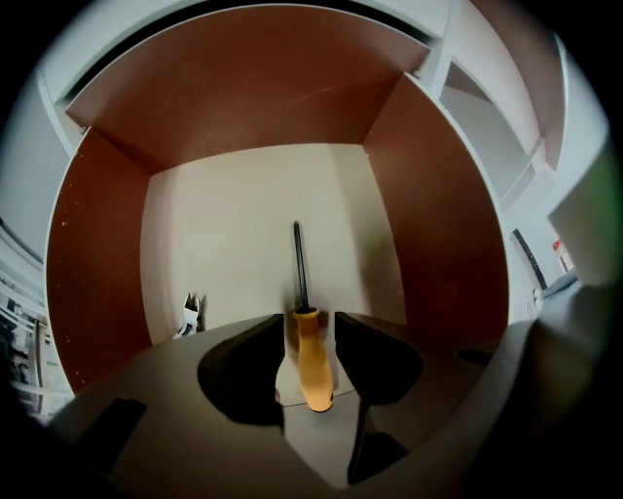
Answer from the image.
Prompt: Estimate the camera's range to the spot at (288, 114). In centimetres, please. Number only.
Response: 11.4

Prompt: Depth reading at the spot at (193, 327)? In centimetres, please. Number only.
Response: 10.2

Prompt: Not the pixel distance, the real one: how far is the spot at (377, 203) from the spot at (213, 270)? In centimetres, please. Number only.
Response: 17.1

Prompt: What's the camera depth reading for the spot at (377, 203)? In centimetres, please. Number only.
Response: 14.1

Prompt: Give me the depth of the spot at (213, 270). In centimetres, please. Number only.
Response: 11.8

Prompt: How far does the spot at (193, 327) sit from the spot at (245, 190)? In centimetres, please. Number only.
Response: 13.9

